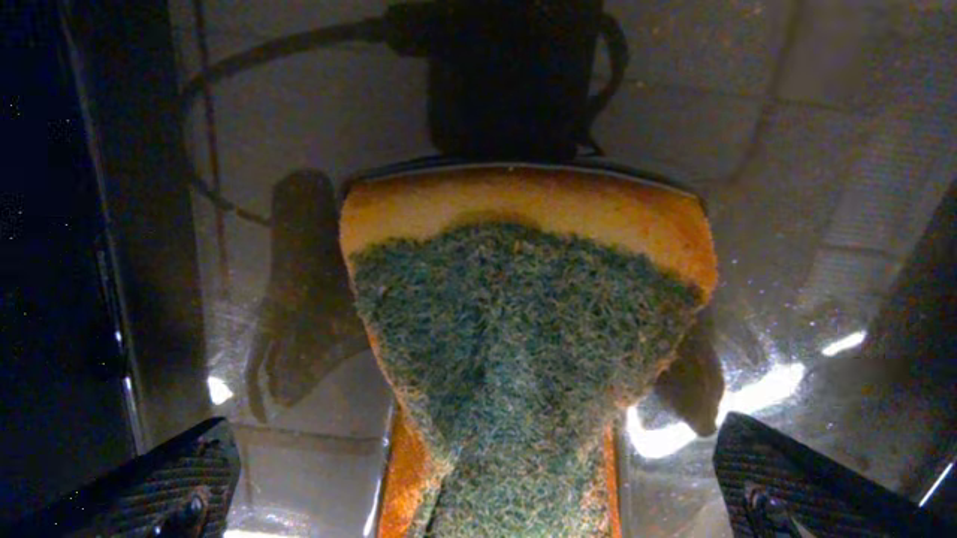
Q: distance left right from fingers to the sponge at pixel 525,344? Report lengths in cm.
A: Right: 0.8 cm
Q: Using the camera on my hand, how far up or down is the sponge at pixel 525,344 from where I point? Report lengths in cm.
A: Up: 2.8 cm
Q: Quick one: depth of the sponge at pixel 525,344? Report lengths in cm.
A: ~7.6 cm
